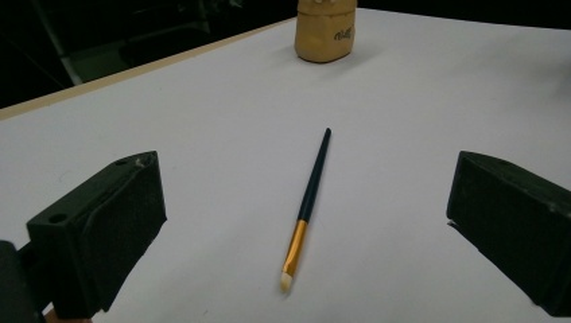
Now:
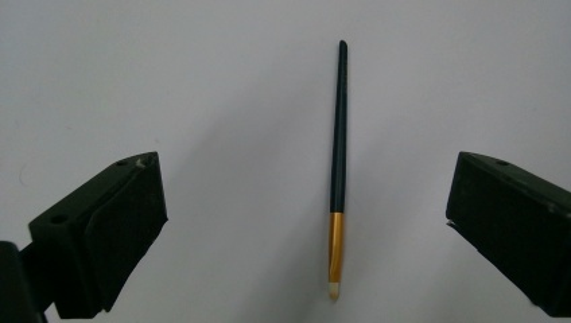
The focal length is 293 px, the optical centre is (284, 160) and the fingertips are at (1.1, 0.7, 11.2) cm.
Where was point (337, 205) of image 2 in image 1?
[304, 215]
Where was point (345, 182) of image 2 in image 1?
[314, 199]
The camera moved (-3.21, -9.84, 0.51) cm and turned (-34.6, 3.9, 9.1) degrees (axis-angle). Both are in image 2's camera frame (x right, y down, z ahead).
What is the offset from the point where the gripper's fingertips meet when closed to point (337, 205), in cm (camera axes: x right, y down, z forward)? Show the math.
In image 1: (304, 215)
Lens distortion: small
With the camera's turn undone = (304, 215) rotated by (34.6, -3.9, -9.1) degrees = (278, 28)
Parallax in y = 28 - 205 = -177 px
Pixels from centre = 28 - 160 = -132 px
Depth = (focal length × move down - pixels from centre × move ahead) / parallax = (293 × (-9.84) - (-132) × 0.51) / (-177) = (-2883.12 - (-67.32)) / (-177) = -2815.8 / (-177) = 15.9 cm
Right of the camera = (x - centre x) × depth / focal length = (337 - 284) × 15.9 / 293 = 2.9 cm
Down from the camera = (y - centre y) × depth / focal length = (205 - 160) × 15.9 / 293 = 2.4 cm
Offset = (right, down, depth) - fingertips = (2.9, 2.4, 15.9) - (1.1, 0.7, 11.2) = (1.8, 1.7, 4.7) cm
Would the fingertips close on that exact spot? no
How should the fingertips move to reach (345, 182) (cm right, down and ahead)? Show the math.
In image 1: (314, 199)
Lens distortion: small
With the camera's turn undone = (314, 199) rotated by (34.6, -3.9, -9.1) degrees = (287, 7)
Parallax in y = 7 - 182 = -175 px
Pixels from centre = 7 - 160 = -153 px
Depth = (focal length × move down - pixels from centre × move ahead) / parallax = (293 × (-9.84) - (-153) × 0.51) / (-175) = (-2883.12 - (-78.03)) / (-175) = -2805.09 / (-175) = 16.0 cm
Right of the camera = (x - centre x) × depth / focal length = (345 - 284) × 16.0 / 293 = 3.3 cm
Down from the camera = (y - centre y) × depth / focal length = (182 - 160) × 16.0 / 293 = 1.2 cm
Offset = (right, down, depth) - fingertips = (3.3, 1.2, 16.0) - (1.1, 0.7, 11.2) = (2.2, 0.5, 4.8) cm
Would the fingertips close on that exact spot? no
